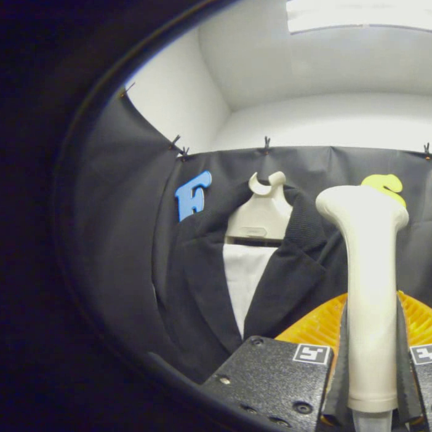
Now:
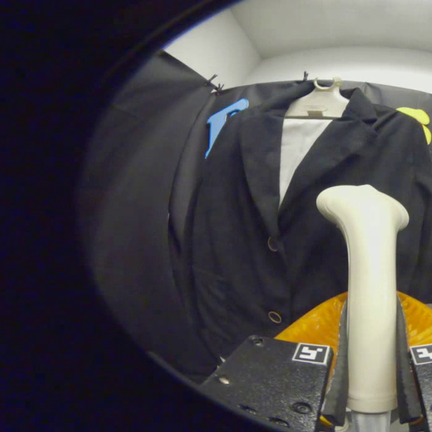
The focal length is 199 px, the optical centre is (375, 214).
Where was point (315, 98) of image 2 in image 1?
[255, 208]
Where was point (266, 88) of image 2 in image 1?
[229, 158]
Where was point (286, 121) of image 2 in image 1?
[226, 249]
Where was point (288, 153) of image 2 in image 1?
[236, 291]
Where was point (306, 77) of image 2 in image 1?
[267, 144]
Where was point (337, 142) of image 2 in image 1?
[279, 287]
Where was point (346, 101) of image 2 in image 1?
[288, 213]
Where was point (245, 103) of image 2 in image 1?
[209, 177]
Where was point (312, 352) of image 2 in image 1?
on the gripper
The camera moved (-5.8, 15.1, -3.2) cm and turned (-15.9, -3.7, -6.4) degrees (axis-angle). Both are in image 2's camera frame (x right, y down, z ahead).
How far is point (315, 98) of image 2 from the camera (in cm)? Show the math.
Same point in image 1: (255, 208)
Lens distortion: too large to triangulate
Estimated depth ≈ 31.2 cm
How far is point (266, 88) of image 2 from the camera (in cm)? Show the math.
Same point in image 1: (229, 158)
Lens distortion: too large to triangulate
Estimated depth ≈ 72.8 cm
